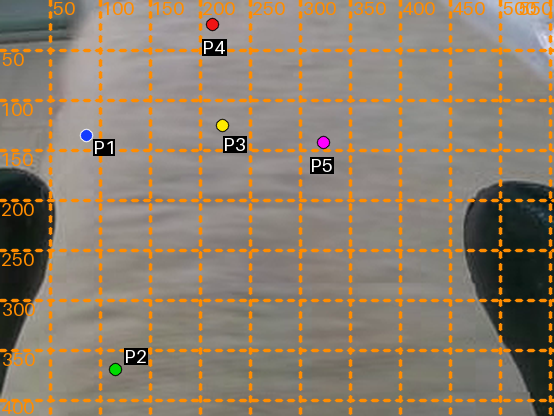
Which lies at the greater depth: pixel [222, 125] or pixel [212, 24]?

Pixel [212, 24], it's more distant.

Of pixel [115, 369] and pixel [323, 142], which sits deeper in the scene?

Pixel [323, 142] is further away.

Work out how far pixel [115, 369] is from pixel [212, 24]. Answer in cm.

About 20.8 centimetres, straight-line.

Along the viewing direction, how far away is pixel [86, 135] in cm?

It's 23.9 centimetres away.

